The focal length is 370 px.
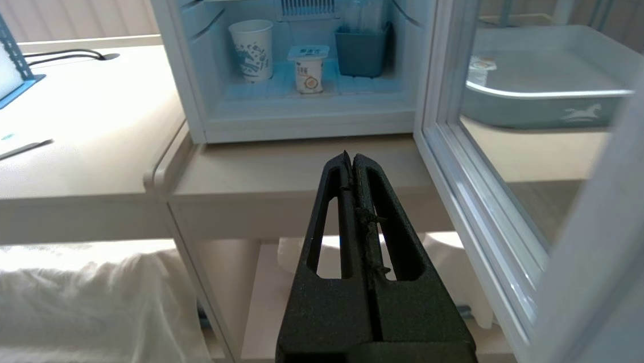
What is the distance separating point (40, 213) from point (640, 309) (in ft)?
2.194

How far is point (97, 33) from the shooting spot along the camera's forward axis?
104.7 cm

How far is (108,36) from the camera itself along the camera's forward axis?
3.452ft

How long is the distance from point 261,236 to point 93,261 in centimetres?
49.9

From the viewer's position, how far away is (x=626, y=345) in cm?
20.4

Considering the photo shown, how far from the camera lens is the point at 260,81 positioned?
64.8cm

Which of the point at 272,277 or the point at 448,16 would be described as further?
the point at 272,277

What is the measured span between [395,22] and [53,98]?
722 millimetres

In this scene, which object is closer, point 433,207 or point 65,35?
point 433,207

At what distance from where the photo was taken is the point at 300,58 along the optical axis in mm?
569

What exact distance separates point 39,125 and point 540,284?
81.3 centimetres

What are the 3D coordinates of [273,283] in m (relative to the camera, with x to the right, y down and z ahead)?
(-0.128, 0.265, 0.959)

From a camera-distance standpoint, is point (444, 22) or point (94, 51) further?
point (94, 51)

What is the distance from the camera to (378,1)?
58.1cm

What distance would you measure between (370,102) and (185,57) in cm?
27.1

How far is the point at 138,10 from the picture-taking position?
101.2 centimetres

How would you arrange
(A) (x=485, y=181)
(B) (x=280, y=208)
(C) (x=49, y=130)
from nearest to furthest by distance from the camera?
(A) (x=485, y=181), (B) (x=280, y=208), (C) (x=49, y=130)

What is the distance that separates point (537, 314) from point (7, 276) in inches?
41.00

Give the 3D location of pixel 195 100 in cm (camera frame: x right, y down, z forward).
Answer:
(-18.2, -11.6, 53.1)

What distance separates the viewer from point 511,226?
337mm

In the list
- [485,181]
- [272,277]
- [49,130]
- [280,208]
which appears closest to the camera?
[485,181]

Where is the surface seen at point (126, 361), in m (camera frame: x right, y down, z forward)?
(-0.442, 0.405, 0.821)

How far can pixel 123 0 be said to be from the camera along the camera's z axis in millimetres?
997
